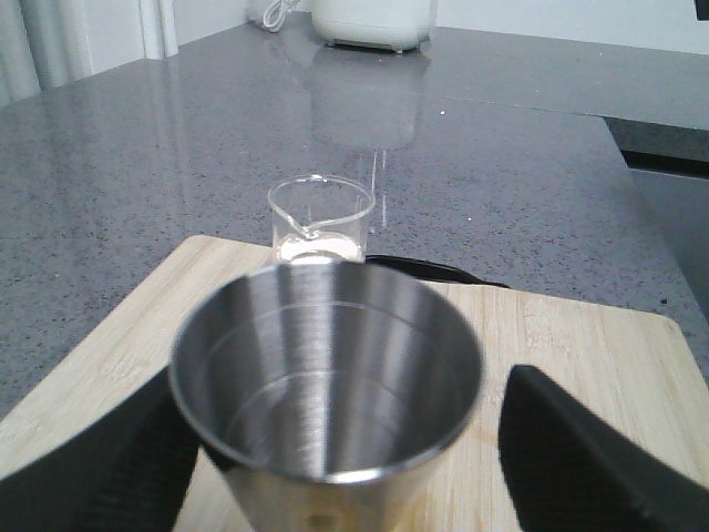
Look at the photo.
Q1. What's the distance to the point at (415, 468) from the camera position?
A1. Maybe 7 centimetres.

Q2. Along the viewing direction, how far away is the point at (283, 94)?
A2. 69 centimetres.

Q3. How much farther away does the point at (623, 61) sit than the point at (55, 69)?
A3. 39 centimetres.

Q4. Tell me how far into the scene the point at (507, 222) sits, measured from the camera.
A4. Its depth is about 42 centimetres.

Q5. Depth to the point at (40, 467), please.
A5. Around 7 centimetres.

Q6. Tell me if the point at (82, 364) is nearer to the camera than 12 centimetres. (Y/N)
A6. N.

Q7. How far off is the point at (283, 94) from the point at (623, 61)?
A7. Roughly 71 centimetres.

